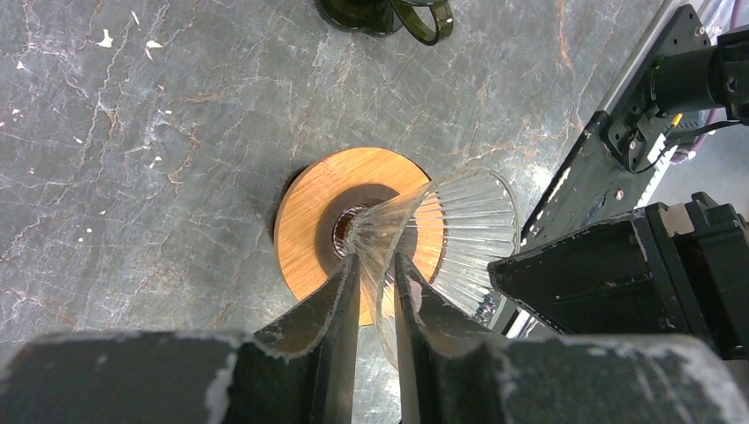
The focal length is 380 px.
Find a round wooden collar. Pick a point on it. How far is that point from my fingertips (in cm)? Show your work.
Where the fingertips would meet: at (375, 261), depth ≈ 14.9 cm
Round wooden collar: at (362, 176), depth ≈ 20.5 cm
Ahead = object depth - fingertip depth = 20.5 - 14.9 = 5.6 cm
Right of the fingertips ≈ -0.8 cm
Down from the fingertips ≈ -3.8 cm
Straight-line distance = sqrt(ahead^2 + right^2 + down^2) = sqrt(5.6^2 + (-0.8)^2 + (-3.8)^2) = 6.8 cm
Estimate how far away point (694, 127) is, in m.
0.458
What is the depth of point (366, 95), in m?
0.302
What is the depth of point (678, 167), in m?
0.467
